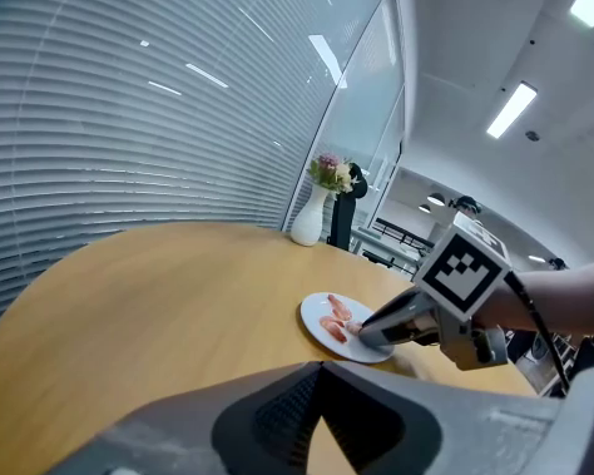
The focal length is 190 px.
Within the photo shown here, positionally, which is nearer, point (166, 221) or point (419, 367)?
point (419, 367)

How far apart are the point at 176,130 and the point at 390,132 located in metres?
2.128

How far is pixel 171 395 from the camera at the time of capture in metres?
0.094

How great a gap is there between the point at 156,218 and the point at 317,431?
0.526 m

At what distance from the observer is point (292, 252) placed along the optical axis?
0.495m

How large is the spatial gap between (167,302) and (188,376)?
3.68 inches

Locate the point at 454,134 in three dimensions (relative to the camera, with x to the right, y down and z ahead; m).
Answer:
(2.656, -1.896, 2.517)

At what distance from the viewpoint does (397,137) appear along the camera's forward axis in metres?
2.257

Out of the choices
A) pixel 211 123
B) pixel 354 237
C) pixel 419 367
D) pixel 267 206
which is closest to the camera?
pixel 419 367

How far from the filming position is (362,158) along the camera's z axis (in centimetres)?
144.3

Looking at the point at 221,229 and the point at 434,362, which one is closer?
the point at 434,362

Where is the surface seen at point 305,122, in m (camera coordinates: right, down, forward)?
(0.027, -0.467, 0.719)

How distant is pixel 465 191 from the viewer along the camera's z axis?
257.7cm

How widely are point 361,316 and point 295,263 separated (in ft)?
0.633

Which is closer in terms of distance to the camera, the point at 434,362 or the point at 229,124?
the point at 434,362

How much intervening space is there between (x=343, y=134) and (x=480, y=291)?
3.611 ft

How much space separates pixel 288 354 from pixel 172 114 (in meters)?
0.512

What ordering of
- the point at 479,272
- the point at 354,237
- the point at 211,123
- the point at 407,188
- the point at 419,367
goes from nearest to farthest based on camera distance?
the point at 479,272
the point at 419,367
the point at 211,123
the point at 354,237
the point at 407,188

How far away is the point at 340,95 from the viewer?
80.6 centimetres

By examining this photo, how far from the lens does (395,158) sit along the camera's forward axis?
282.0cm

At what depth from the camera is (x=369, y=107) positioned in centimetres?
111.3

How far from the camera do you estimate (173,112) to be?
354 millimetres

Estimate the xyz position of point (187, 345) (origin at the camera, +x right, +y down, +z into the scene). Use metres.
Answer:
(-0.100, 0.093, 0.141)
